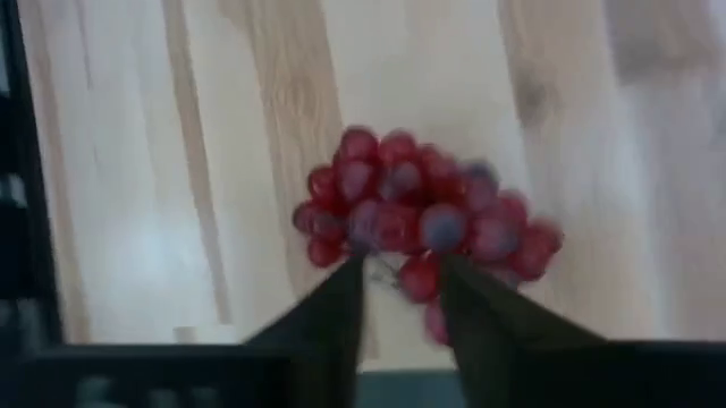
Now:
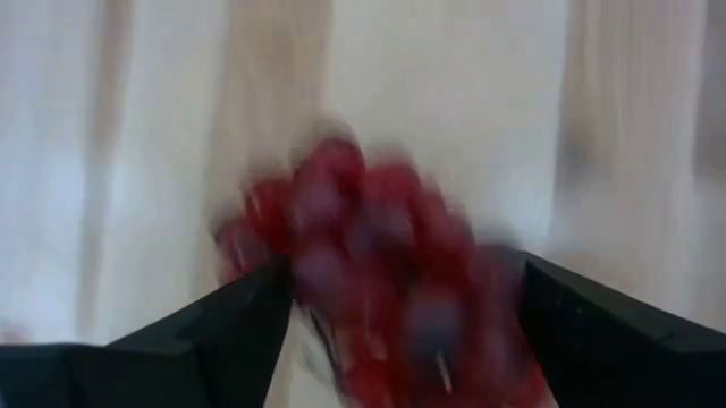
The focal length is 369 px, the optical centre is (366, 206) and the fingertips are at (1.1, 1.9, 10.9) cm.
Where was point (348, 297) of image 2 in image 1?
[389, 228]
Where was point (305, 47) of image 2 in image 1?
[319, 80]
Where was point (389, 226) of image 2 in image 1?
[403, 175]
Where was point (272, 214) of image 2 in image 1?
[328, 191]
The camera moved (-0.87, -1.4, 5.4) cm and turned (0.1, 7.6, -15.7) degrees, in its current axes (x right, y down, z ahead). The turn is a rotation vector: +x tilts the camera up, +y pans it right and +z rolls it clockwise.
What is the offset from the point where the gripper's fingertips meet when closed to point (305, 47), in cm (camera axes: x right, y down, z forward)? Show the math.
Match in image 1: (319, 80)
Lens distortion: small, but the point shifts too little to triangulate reliably
Estimated depth ≈ 14.5 cm
Right of the camera = (x − centre x) × depth ÷ focal length = (305 − 366) × 14.5 ÷ 369 = -2.4 cm
Down from the camera = (y − centre y) × depth ÷ focal length = (47 − 206) × 14.5 ÷ 369 = -6.2 cm
Offset = (right, down, depth) − fingertips = (-2.4, -6.2, 14.5) − (1.1, 1.9, 10.9) = (-3.5, -8.1, 3.6) cm
Is that point where the fingertips would close? no
